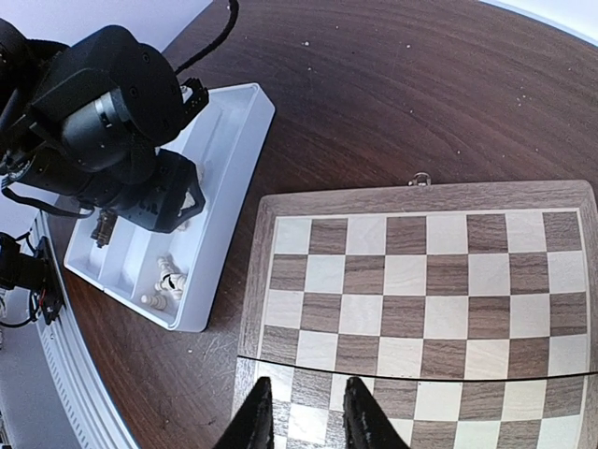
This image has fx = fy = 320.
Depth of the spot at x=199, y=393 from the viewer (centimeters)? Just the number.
27.2

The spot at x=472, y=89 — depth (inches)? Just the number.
10.6

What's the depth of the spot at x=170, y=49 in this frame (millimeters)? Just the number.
549

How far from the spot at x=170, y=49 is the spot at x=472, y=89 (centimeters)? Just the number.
57.0

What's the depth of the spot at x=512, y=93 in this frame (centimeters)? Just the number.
25.0

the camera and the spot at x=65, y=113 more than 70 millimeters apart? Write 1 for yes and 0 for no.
1

